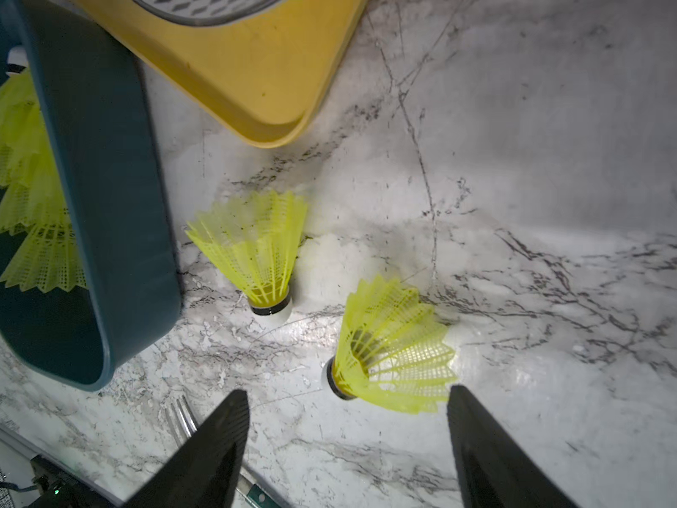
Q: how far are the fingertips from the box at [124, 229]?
18.1 cm.
